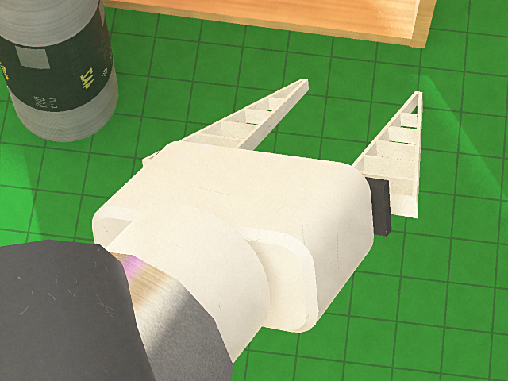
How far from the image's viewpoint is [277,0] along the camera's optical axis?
85.5 cm

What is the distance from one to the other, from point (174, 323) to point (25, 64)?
12.24 inches

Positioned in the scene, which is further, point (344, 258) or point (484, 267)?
point (484, 267)

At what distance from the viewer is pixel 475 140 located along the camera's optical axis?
832 millimetres

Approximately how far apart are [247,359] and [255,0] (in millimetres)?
212

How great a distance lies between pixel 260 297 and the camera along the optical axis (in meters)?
0.52

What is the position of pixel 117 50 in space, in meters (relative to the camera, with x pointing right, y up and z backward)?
(-0.079, 0.081, -0.853)

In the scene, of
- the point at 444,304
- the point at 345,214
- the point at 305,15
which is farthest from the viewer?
the point at 305,15

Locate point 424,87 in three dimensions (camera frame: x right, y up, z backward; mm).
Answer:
(97, 59, -844)

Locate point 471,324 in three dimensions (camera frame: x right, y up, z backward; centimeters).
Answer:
(11.7, -7.2, -79.2)

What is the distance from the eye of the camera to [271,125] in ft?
2.11

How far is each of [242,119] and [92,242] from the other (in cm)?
18.8

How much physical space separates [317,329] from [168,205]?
0.28m

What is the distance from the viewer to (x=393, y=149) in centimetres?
60.8

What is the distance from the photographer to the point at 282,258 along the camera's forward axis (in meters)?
0.52

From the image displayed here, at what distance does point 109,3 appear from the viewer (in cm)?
85.9

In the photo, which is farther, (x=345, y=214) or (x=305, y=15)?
(x=305, y=15)

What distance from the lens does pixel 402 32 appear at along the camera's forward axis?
84.8cm

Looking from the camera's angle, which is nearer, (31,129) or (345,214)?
(345,214)

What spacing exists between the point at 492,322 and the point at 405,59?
0.16 m

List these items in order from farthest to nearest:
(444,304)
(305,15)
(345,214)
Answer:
(305,15) > (444,304) > (345,214)

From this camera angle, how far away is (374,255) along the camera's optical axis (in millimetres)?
806

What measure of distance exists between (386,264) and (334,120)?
90 millimetres
